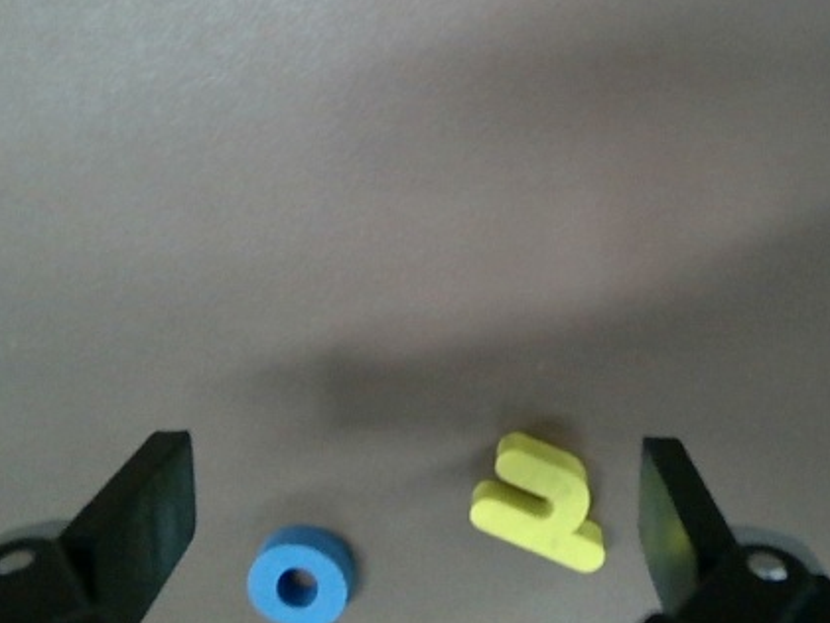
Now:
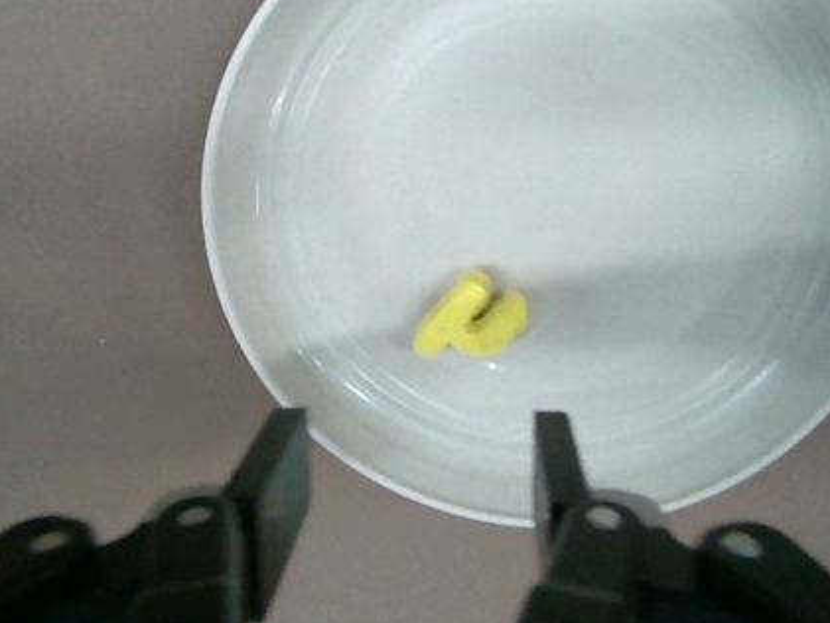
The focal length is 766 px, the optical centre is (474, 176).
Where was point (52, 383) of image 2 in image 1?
[771, 293]
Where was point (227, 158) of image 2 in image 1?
out of view
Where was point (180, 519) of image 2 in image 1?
on the gripper
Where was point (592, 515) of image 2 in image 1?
on the gripper
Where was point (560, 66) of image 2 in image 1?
out of view
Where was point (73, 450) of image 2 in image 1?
[801, 401]
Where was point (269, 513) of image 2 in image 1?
on the gripper
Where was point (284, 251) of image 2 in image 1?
out of view
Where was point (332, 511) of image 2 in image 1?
out of view
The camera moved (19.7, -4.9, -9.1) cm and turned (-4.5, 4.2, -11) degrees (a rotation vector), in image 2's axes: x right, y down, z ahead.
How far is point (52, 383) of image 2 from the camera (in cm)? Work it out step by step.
Match in image 1: (771, 293)
Lens distortion: small
Without the rotation = (771, 293) rotated by (4.5, -4.2, 11) degrees = (685, 277)
Shift in x = 685 - 52 = 633 px
Pixels from centre = 685 - 474 = 211 px
Depth = (focal length · move right - pixels from centre · move ahead) / shift = (766 · 19.7 - 211 · (-9.1)) / 633 = (15090.2 - (-1920.1)) / 633 = 17010.3 / 633 = 26.9 cm
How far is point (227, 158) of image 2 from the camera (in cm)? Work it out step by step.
Match in image 1: out of view, so can't triangulate
Depth ≈ 21.4 cm
